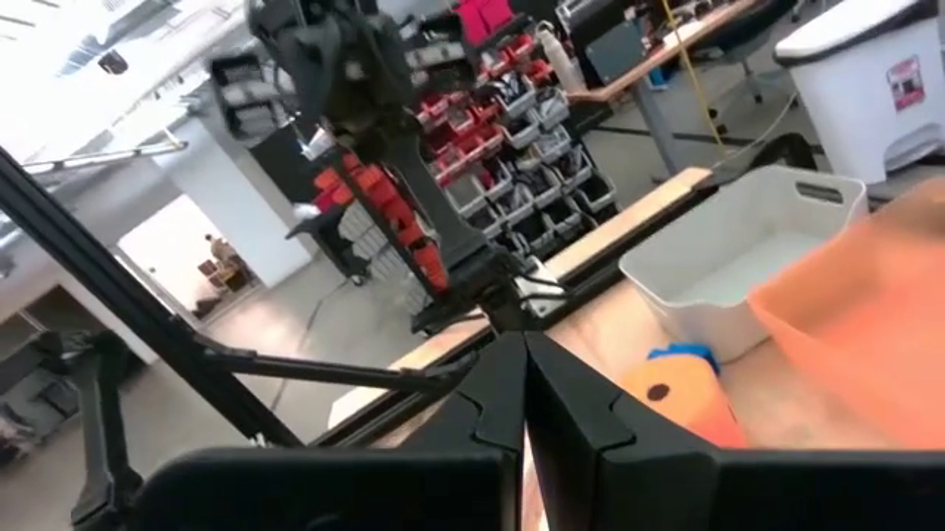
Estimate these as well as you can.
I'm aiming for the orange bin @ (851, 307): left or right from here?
right
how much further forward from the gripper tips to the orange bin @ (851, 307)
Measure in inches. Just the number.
10.8
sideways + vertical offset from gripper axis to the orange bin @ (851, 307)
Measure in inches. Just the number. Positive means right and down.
(12.3, 4.7)
